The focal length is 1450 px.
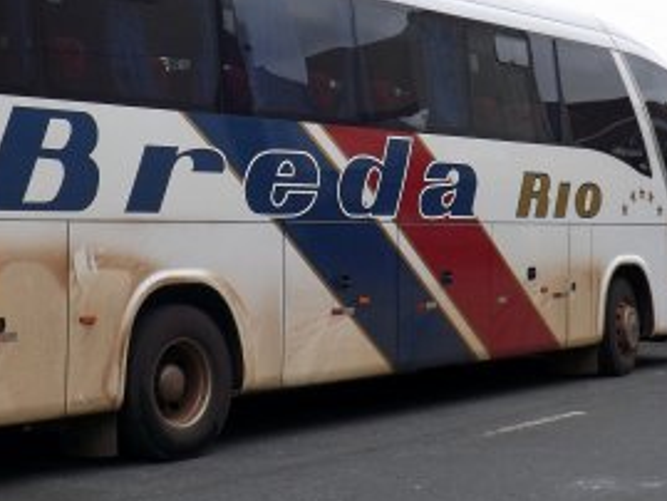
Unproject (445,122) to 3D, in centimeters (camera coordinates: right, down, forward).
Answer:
(91, -104, 1188)

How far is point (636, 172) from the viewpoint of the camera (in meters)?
14.7

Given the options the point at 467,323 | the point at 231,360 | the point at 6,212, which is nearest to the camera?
the point at 6,212

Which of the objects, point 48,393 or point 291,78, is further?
point 291,78

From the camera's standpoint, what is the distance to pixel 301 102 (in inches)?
406

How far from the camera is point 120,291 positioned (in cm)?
878

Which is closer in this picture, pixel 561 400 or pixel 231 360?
pixel 231 360

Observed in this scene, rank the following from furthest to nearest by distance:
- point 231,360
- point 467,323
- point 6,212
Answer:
point 467,323 → point 231,360 → point 6,212

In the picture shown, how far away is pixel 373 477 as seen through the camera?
344 inches

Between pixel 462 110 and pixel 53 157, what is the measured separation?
15.4 ft

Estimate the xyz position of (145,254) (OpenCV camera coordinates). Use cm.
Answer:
(-117, 2, 896)

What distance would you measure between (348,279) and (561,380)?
426cm

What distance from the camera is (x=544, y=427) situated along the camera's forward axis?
10.9 metres

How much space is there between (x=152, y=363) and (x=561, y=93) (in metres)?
5.99

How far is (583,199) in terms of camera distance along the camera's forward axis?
13.8 meters

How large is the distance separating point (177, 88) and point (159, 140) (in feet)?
1.29

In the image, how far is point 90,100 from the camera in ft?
28.1

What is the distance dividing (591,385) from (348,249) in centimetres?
402

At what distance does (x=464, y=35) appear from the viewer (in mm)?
12192

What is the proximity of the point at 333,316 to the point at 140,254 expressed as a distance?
210 centimetres

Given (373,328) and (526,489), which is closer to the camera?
(526,489)

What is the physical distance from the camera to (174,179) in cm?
918

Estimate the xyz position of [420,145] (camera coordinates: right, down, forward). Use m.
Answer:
(0.68, -0.83, 11.51)
